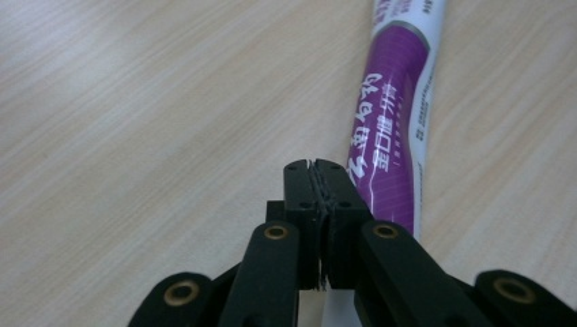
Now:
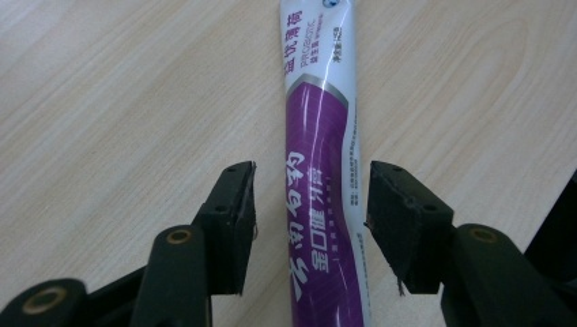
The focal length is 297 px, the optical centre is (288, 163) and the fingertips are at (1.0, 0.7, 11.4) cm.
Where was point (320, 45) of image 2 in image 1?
[412, 2]
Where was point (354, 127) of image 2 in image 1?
[431, 73]
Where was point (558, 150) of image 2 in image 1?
out of view
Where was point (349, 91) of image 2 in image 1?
[432, 38]
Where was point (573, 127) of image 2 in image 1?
out of view
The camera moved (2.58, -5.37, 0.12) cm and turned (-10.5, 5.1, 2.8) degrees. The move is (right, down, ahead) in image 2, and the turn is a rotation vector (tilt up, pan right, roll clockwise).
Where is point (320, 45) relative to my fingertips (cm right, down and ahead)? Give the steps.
Match in image 1: (412, 2)
Lens distortion: small
Without the rotation = (412, 2) rotated by (10.5, -5.1, -2.8) degrees = (386, -76)
Disparity in y = -76 − 45 = -121 px
Pixels from centre = -76 − 163 = -239 px
Depth = (focal length × move down − pixels from centre × move ahead) / disparity = (297 × (-5.37) − (-239) × 0.12) / (-121) = (-1594.89 − (-28.68)) / (-121) = -1566.21 / (-121) = 12.9 cm
Right of the camera = (x − centre x) × depth / focal length = (320 − 288) × 12.9 / 297 = 1.4 cm
Down from the camera = (y − centre y) × depth / focal length = (45 − 163) × 12.9 / 297 = -5.1 cm
Offset = (right, down, depth) − fingertips = (1.4, -5.1, 12.9) − (1.0, 0.7, 11.4) = (0.4, -5.8, 1.5) cm
Is that point where the fingertips would close? no
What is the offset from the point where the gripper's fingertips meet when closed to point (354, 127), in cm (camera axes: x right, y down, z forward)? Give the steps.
Match in image 1: (431, 73)
Lens distortion: small
Without the rotation = (431, 73) rotated by (10.5, -5.1, -2.8) degrees = (403, 8)
Disparity in y = 8 − 127 = -119 px
Pixels from centre = 8 − 163 = -155 px
Depth = (focal length × move down − pixels from centre × move ahead) / disparity = (297 × (-5.37) − (-155) × 0.12) / (-119) = (-1594.89 − (-18.6)) / (-119) = -1576.29 / (-119) = 13.2 cm
Right of the camera = (x − centre x) × depth / focal length = (354 − 288) × 13.2 / 297 = 2.9 cm
Down from the camera = (y − centre y) × depth / focal length = (127 − 163) × 13.2 / 297 = -1.6 cm
Offset = (right, down, depth) − fingertips = (2.9, -1.6, 13.2) − (1.0, 0.7, 11.4) = (1.9, -2.3, 1.8) cm
Is that point where the fingertips would close? no
